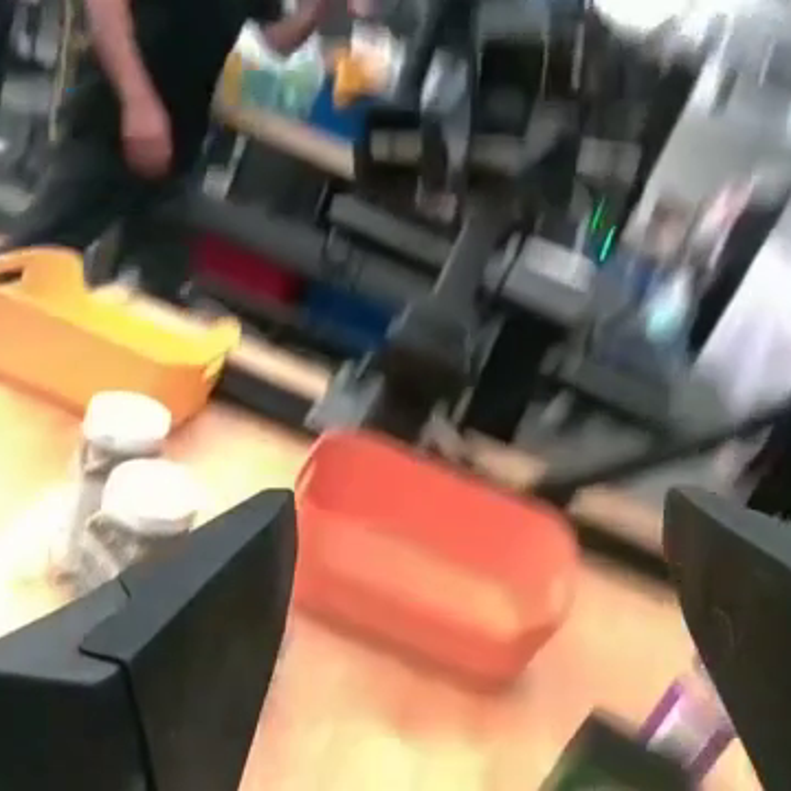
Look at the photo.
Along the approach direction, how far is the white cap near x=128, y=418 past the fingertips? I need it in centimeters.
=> ~27.0 cm
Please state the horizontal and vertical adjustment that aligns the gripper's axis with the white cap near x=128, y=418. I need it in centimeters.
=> left by 16.4 cm / down by 8.7 cm
